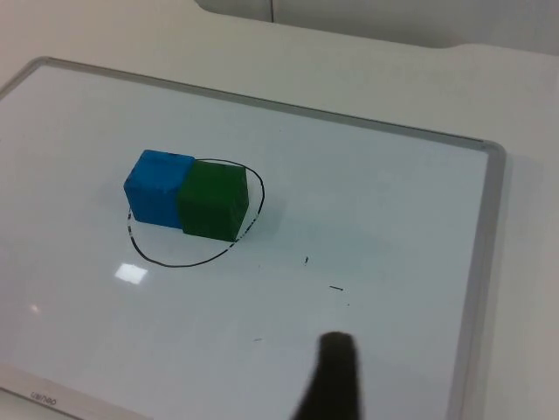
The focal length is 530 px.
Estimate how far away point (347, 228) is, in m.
0.481
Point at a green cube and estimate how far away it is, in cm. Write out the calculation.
Position in the image: (212, 197)
Endpoints: (206, 236), (218, 164)
Size in the image = √((218 − 206)² + (236 − 164)²) = 73 px
Physical size ≈ 6.5 cm
Distance = focal length × physical size / size in the image = 530 × 6.5 / 73 = 47.2 cm
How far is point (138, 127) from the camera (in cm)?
59.2
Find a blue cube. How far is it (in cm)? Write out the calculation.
Position in the image: (155, 178)
Endpoints: (149, 222), (163, 152)
Size in the image = √((163 − 149)² + (222 − 152)²) = 71 px
Physical size ≈ 6.4 cm
Distance = focal length × physical size / size in the image = 530 × 6.4 / 71 = 47.8 cm
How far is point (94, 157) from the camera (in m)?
0.558
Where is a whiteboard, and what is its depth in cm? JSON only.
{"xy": [389, 207], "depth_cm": 49.7}
